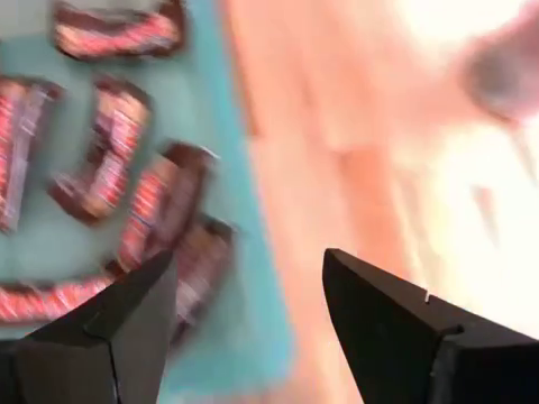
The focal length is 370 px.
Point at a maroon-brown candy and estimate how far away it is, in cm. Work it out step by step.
Position in the image: (87, 192)
Edges: (74, 217), (132, 85)
Apparent span = sqrt((132 - 74)^2 + (217 - 85)^2) = 144 px
True span ≈ 9.2 cm
Distance from the camera = focal length * true span / apparent span = 370 * 9.2 / 144 = 23.6 cm
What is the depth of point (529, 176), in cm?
26.1
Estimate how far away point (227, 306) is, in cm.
23.5
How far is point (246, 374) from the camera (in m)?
0.228
